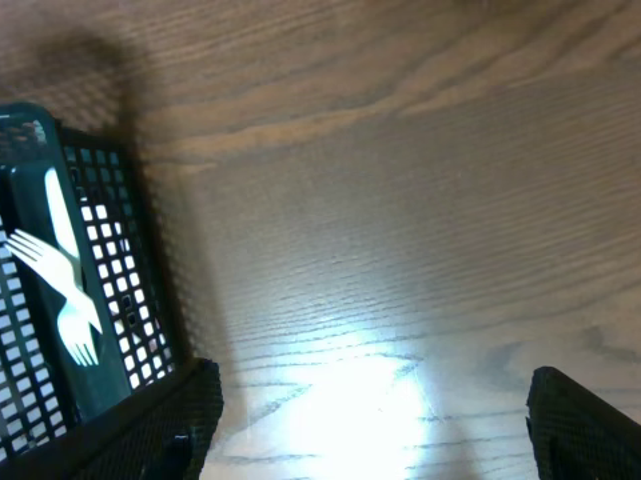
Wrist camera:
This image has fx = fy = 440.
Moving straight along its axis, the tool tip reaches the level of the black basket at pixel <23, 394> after 16.6 cm.
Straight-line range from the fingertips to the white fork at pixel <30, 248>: 34.4 cm.
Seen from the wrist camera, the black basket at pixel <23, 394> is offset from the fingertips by 25.7 cm left.
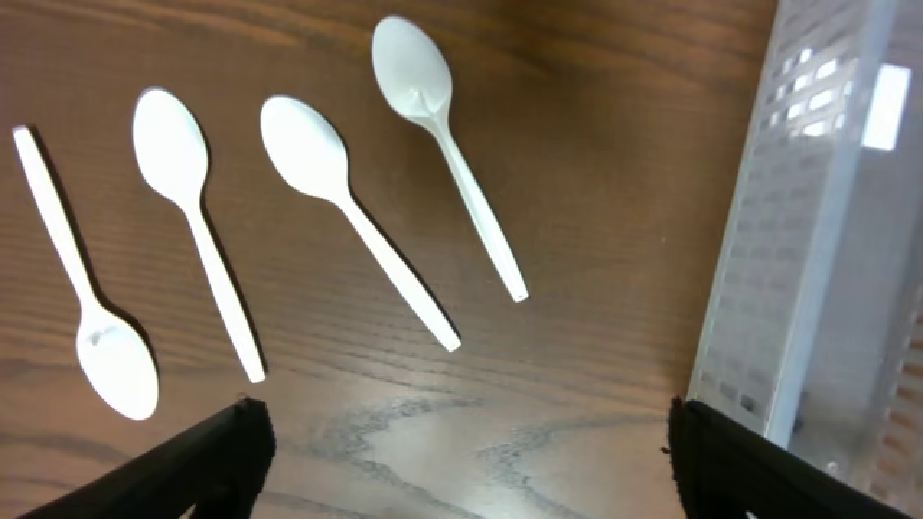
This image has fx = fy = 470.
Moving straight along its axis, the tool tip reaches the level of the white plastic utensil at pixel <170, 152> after 18.1 cm.
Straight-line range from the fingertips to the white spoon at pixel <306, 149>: 20.2 cm.
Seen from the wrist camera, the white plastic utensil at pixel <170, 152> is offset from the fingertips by 15.9 cm left.
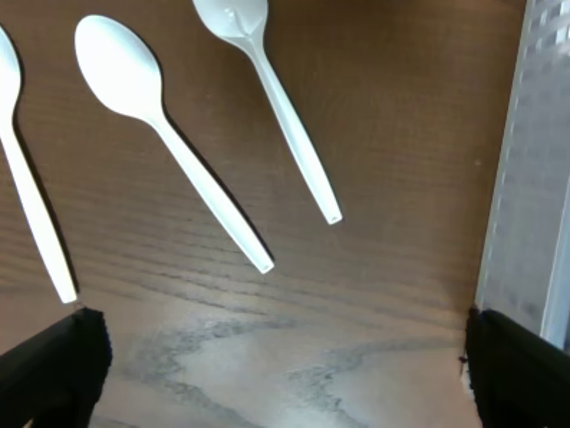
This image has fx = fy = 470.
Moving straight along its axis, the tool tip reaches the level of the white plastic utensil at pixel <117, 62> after 17.9 cm.
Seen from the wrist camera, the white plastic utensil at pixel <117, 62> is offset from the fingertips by 8.8 cm left.
